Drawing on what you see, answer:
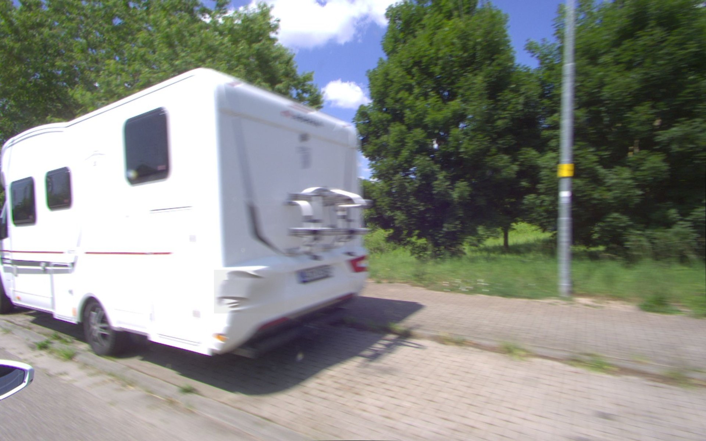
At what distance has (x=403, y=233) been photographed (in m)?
15.1

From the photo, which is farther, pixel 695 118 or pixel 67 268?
pixel 695 118

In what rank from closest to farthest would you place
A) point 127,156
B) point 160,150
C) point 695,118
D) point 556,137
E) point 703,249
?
point 160,150, point 127,156, point 695,118, point 703,249, point 556,137

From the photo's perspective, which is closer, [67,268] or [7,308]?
[67,268]

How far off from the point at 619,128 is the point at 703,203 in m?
2.69

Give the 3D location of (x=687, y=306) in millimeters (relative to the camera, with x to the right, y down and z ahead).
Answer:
(4824, 1103, 5218)

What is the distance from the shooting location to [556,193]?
11374mm

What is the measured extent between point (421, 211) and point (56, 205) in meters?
9.73

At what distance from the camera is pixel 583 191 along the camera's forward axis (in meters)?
10.3

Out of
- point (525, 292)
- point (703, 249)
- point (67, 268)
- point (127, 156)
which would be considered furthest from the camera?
point (703, 249)

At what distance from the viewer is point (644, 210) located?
34.3 feet

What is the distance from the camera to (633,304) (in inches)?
217

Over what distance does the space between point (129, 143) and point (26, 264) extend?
10.5 ft

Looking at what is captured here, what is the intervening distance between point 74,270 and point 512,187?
1161cm

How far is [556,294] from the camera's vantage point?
20.1 feet

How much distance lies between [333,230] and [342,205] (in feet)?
0.93

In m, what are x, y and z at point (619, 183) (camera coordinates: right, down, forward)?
(7.98, -1.25, 10.82)

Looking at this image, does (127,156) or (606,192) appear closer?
(127,156)

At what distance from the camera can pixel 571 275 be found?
6.54 m

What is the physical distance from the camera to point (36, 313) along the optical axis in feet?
20.2

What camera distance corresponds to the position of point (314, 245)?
3423 mm

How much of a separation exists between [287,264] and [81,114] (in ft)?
9.67

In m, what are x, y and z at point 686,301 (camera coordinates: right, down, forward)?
(4.90, 1.06, 5.31)
